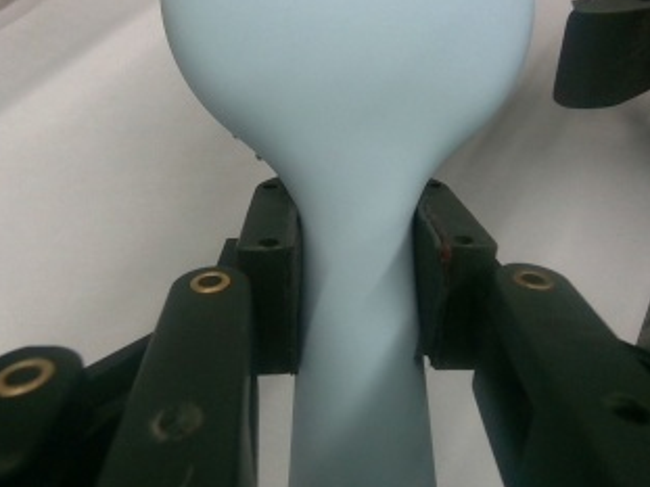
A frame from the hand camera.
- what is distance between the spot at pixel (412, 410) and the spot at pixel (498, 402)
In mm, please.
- Roughly 19 millimeters in a straight line.
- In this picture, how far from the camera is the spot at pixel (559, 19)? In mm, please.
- Somewhere near 248 millimeters.
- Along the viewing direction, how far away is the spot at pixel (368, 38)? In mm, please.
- About 76 millimeters.
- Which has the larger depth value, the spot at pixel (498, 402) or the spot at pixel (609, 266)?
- The spot at pixel (609, 266).
